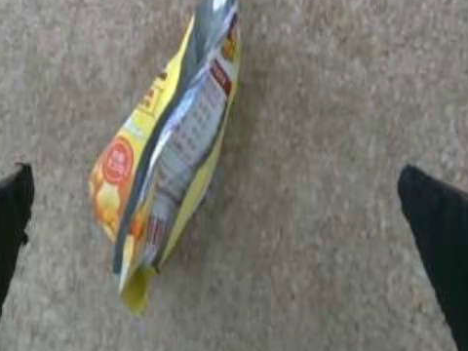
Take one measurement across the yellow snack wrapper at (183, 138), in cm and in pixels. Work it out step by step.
Actual size ≈ 4.3 cm
Endpoints: (133, 111), (218, 158)
Size in pixels = √((218 − 133)² + (158 − 111)²) = 97 px
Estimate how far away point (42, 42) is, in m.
0.27
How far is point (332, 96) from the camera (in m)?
0.20
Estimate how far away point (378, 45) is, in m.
0.20
